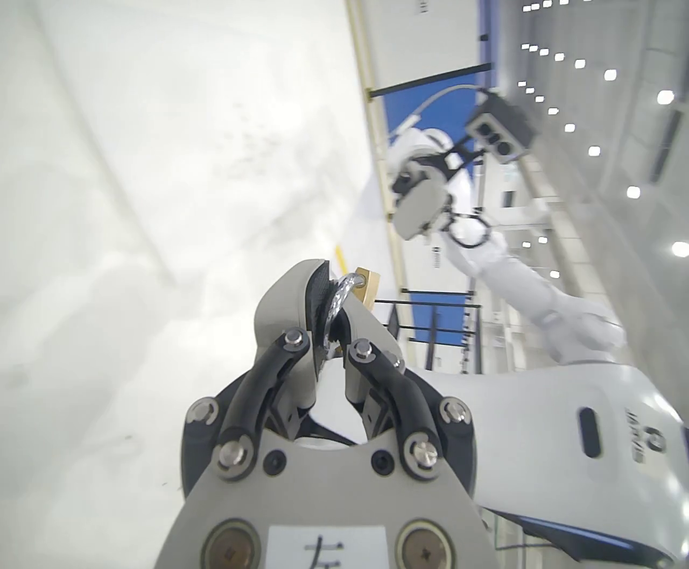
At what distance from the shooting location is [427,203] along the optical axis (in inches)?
9.53

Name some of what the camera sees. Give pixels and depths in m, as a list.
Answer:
- shackle (345, 285): 0.119 m

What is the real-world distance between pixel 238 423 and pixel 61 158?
193 millimetres

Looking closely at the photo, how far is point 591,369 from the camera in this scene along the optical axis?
1.310ft

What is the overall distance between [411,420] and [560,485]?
0.462m

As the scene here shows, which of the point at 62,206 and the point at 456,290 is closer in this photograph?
the point at 62,206

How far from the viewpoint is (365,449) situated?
2.49 inches

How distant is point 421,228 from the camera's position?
0.795 ft

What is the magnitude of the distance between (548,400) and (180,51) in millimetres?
639

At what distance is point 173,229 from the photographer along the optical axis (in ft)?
0.695

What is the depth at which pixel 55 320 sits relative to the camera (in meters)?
0.144

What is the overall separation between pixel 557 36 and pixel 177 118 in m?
7.435

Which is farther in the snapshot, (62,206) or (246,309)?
(246,309)

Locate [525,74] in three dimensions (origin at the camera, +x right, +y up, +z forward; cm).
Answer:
(383.5, 421.3, 477.3)

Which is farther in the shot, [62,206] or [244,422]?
[62,206]

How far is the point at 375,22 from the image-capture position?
2.124 m

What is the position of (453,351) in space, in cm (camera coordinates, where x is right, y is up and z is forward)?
(179.2, -100.7, 384.9)

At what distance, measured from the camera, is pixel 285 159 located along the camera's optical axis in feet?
1.145
